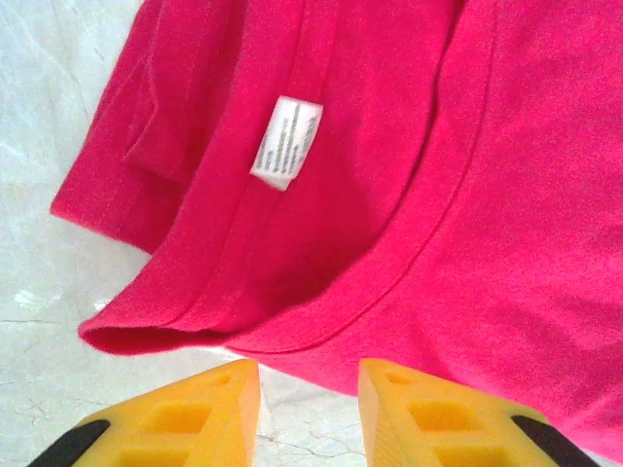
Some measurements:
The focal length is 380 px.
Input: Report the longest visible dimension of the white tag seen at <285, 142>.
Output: In the real world, the longest dimension of the white tag seen at <285, 142> is about 27 mm.
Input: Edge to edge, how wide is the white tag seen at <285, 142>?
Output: A gripper closing on the white tag seen at <285, 142> needs an opening of about 14 mm.
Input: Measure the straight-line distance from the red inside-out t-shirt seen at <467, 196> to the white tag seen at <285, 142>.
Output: The actual distance between the red inside-out t-shirt seen at <467, 196> and the white tag seen at <285, 142> is close to 69 mm.
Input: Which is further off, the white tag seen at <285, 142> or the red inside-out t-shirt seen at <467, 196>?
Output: As for the white tag seen at <285, 142> and the red inside-out t-shirt seen at <467, 196>, the farther away is the red inside-out t-shirt.
